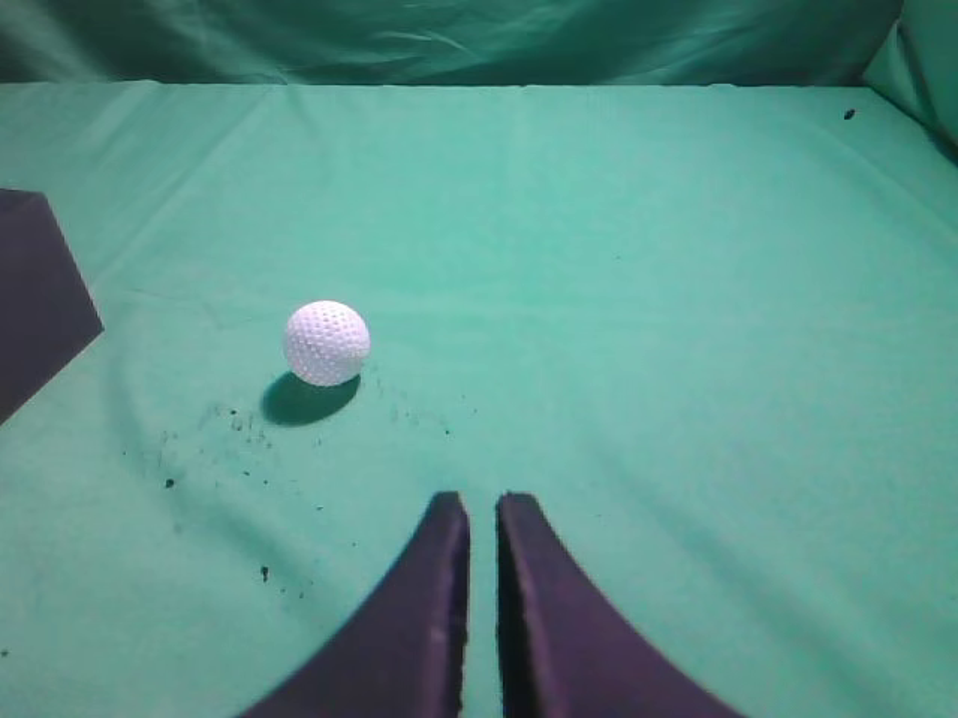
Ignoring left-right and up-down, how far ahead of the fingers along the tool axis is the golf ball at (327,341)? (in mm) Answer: 195
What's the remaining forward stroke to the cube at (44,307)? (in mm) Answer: 230
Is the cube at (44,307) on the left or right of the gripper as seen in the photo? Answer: left
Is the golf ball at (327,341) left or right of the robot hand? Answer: left
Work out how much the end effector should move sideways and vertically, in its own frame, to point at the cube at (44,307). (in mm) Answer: left: 200, down: 61
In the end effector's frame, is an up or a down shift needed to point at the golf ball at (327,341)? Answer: down
